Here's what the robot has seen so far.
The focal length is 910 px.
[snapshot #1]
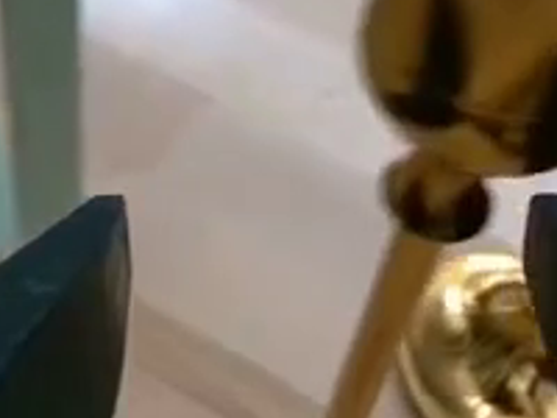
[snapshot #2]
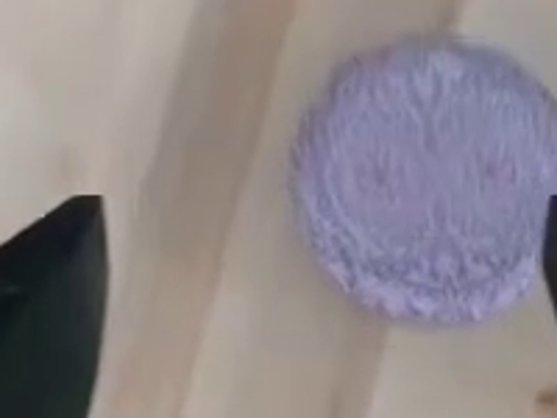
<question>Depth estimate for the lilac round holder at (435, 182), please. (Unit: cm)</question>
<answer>19.3 centimetres</answer>
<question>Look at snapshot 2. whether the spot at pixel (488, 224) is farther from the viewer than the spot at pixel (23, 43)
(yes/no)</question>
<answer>no</answer>
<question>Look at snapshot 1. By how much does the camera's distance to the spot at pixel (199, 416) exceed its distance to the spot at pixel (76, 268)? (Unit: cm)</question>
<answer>15.3 centimetres</answer>
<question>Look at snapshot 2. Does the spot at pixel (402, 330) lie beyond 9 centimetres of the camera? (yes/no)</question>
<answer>yes</answer>
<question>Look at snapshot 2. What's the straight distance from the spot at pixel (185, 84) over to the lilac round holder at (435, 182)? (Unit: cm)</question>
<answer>8.1 centimetres</answer>
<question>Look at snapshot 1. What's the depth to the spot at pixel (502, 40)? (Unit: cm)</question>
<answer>6.7 centimetres</answer>
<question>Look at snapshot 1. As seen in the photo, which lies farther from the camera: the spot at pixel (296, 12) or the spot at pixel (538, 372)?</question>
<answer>the spot at pixel (296, 12)</answer>
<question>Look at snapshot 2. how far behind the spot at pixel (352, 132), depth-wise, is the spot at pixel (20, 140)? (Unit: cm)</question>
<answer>4.8 centimetres</answer>
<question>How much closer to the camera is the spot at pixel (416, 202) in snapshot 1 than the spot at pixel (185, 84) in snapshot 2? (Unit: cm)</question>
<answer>15.2 centimetres</answer>
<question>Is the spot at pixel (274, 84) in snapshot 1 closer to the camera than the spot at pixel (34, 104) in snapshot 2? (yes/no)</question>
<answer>no</answer>
